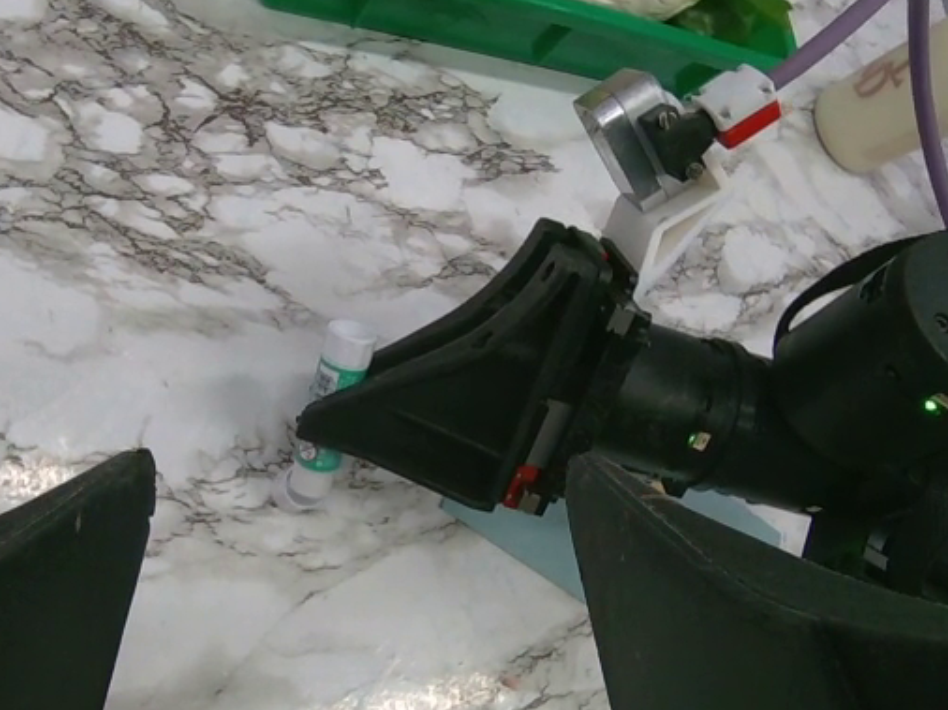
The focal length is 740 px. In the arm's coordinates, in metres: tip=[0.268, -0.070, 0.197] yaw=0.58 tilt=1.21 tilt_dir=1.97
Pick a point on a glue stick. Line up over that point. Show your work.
Glue stick: at (302, 486)
Going straight down, the gripper lands at: (186, 534)
Offset right in the picture ≈ 0.041 m
Offset up in the picture ≈ 0.019 m
Picture right, in the arm's axes = (cos(yaw), sin(yaw)) = (cos(0.58), sin(0.58)) = (0.836, 0.548)
Picture up, in the arm's axes = (-sin(yaw), cos(yaw)) = (-0.548, 0.836)
Move = offset right × picture right + offset up × picture up = 0.041 × (0.836, 0.548) + 0.019 × (-0.548, 0.836) = (0.024, 0.038) m
Goal = tip + move = (0.268, -0.070) + (0.024, 0.038) = (0.292, -0.032) m
Distance to move = √(0.024² + 0.038²) = 0.045 m
Lined up before the move (within 0.02 m)? 0.045 ≥ 0.02, so no
